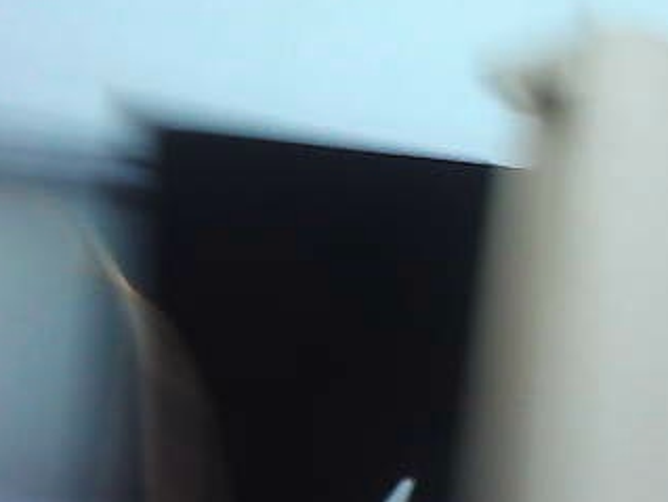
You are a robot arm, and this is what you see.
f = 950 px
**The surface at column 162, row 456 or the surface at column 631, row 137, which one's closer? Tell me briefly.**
It's the surface at column 631, row 137.

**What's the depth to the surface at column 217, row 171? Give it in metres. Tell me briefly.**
Roughly 0.739 m from the viewpoint.

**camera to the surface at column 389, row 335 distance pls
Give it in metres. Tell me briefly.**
Somewhere near 0.786 m.

